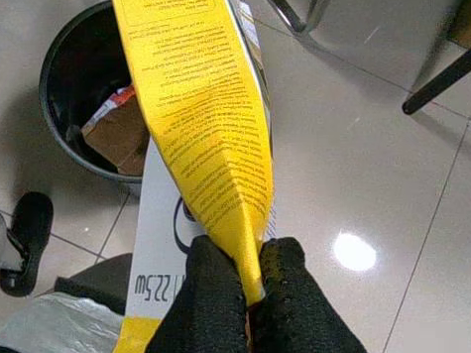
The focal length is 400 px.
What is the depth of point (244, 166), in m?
0.107
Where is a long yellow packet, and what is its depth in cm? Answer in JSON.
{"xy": [194, 77], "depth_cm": 12.4}
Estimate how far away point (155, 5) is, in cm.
13.2
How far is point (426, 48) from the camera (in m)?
0.801
